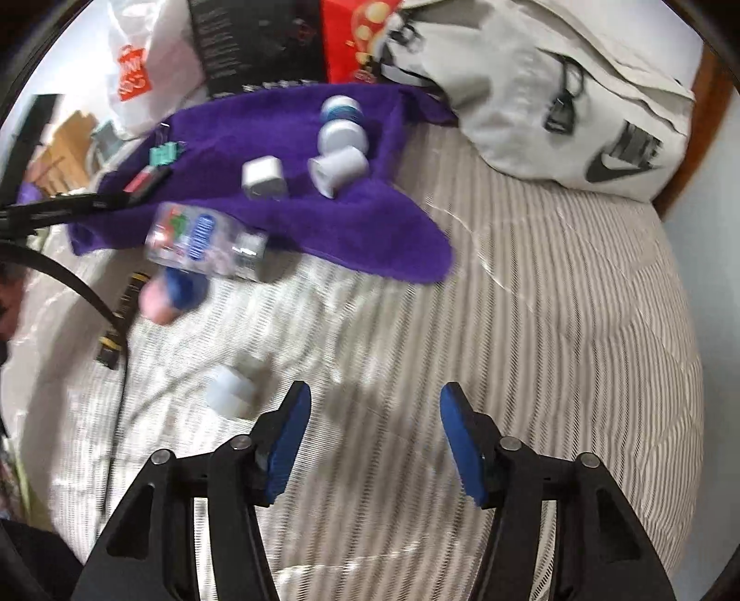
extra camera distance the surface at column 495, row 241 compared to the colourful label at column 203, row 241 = 4.3 cm
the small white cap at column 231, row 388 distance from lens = 12.0 cm
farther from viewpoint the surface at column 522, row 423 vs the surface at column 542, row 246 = The surface at column 542, row 246
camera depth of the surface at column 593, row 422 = 12.6 cm
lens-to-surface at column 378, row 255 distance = 15.5 cm
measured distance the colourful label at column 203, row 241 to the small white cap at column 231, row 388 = 8.4 cm
